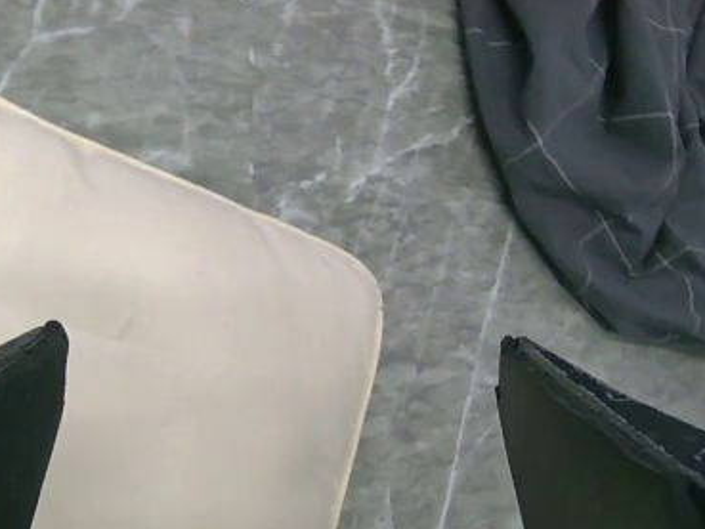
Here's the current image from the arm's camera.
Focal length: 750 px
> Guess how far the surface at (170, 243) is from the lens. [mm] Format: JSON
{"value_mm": 268}
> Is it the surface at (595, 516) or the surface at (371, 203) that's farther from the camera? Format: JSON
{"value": "surface at (371, 203)"}
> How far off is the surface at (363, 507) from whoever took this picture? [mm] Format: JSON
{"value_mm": 377}
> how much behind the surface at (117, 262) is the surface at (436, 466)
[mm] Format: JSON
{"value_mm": 151}
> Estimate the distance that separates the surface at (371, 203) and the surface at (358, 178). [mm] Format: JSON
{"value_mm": 16}
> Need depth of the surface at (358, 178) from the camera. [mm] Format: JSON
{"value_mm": 420}
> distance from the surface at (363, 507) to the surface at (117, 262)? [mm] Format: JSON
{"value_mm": 193}
